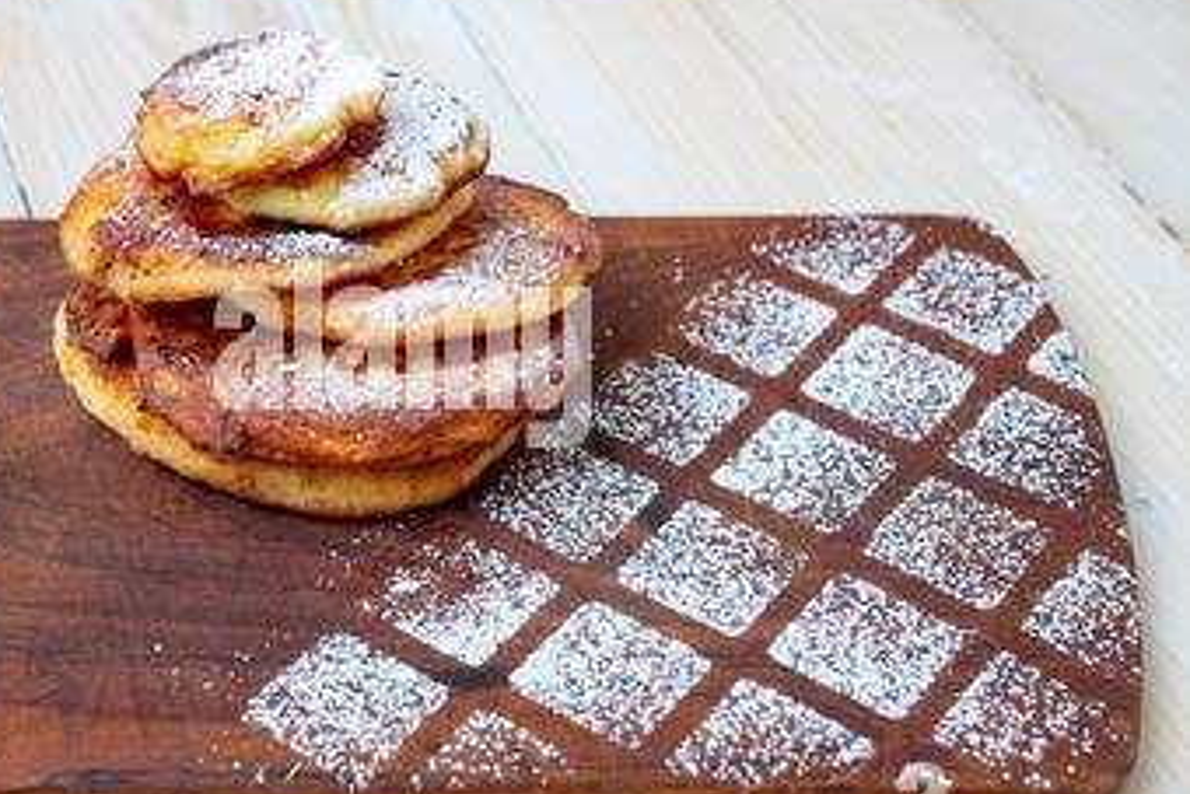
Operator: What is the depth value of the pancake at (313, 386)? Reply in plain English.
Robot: In this image, the depth of the pancake at (313, 386) is roughly 76.1 cm.
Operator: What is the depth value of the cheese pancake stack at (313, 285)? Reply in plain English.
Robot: In this image, the depth of the cheese pancake stack at (313, 285) is roughly 76.1 cm.
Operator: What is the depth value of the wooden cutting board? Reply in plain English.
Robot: In this image, the depth of the wooden cutting board is roughly 73.6 cm.
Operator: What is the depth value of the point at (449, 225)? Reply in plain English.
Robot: In this image, the depth of the point at (449, 225) is roughly 79.9 cm.
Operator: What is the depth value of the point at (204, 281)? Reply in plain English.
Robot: In this image, the depth of the point at (204, 281) is roughly 76.2 cm.
